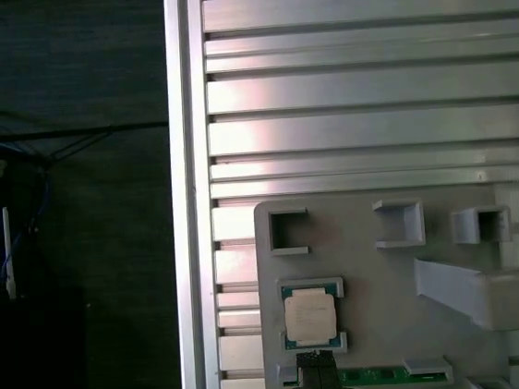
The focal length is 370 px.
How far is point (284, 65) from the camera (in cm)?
34.4
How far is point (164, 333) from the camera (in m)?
1.174
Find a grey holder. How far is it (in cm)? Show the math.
Location: (497, 300)
Edge pixels: (471, 322), (478, 270)
Span in pixels = √((478 − 471)² + (322 − 270)²) = 52 px
True span ≈ 2.8 cm
Distance from the camera = focal length × true span / span in pixels = 370 × 2.8 / 52 = 19.9 cm
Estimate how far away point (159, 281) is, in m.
1.181
